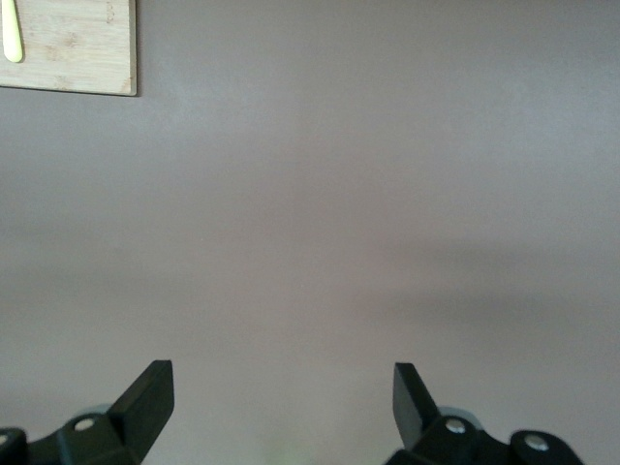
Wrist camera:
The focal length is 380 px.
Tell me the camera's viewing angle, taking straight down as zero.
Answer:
12°.
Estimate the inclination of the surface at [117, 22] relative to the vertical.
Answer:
88°.
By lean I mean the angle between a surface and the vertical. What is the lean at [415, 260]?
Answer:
90°.
